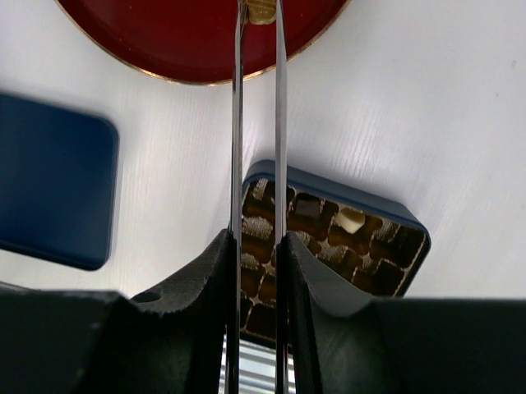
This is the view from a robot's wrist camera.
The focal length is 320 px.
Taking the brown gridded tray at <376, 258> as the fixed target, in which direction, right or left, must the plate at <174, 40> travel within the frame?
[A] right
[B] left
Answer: A
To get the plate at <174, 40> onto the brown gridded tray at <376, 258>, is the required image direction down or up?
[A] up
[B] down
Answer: B
